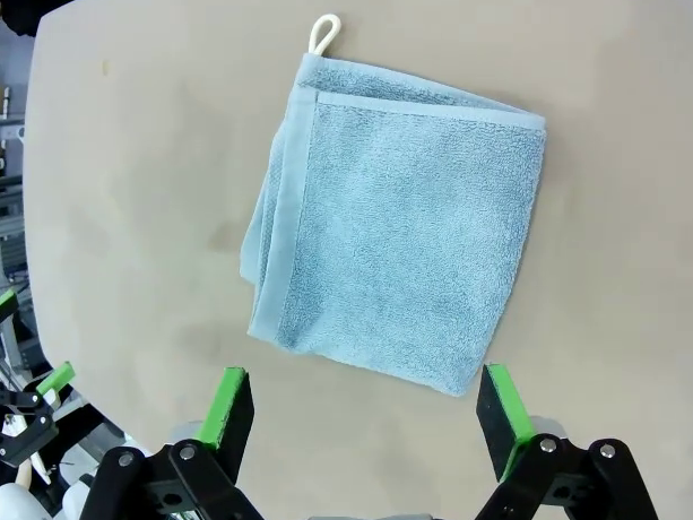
[request] What's the distance from my viewpoint to the spot at column 427, row 152? Roughly is fine. Tell me briefly.
[reply] 24 centimetres.
[request] What's the distance from my viewpoint to the spot at column 117, row 6? Roughly is fine. Tell me briefly.
[reply] 34 centimetres.
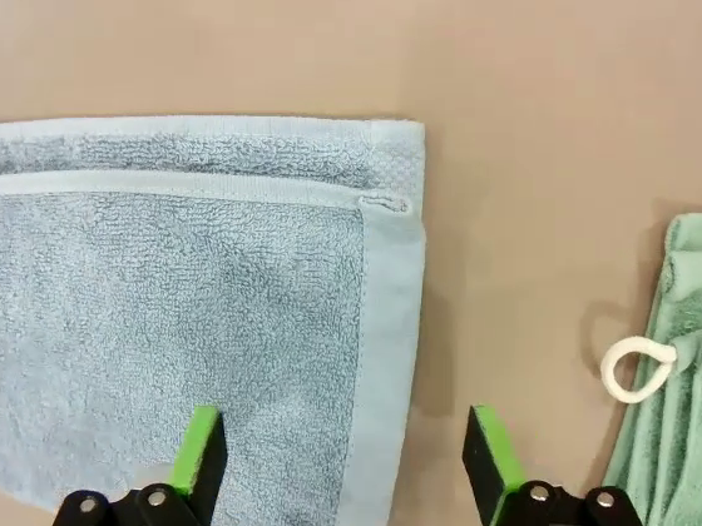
[request] What's the distance from my viewpoint to the spot at column 31, row 78? Roughly is fine. Tell me briefly.
[reply] 13 centimetres.
[request] What's the distance from my viewpoint to the spot at column 469, row 331? Roughly is fine. Tell me briefly.
[reply] 15 centimetres.
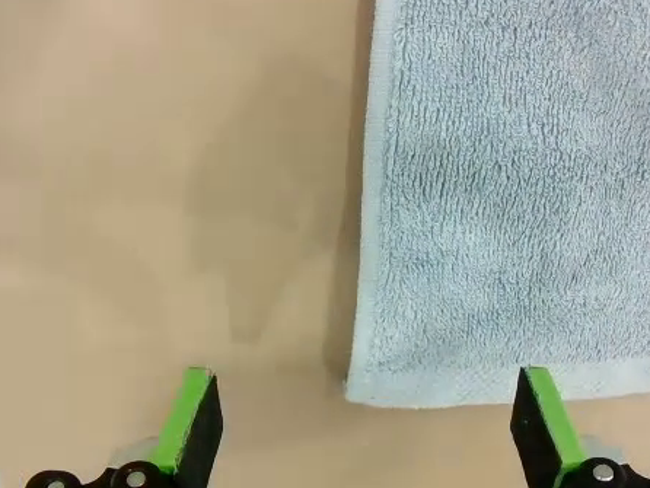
[request] What's the distance from my viewpoint to the spot at column 337, row 24? Roughly is fine. Tell me briefly.
[reply] 13 centimetres.
[request] What's the distance from my viewpoint to the spot at column 139, row 305? Roughly is fine. Tell me briefly.
[reply] 16 centimetres.
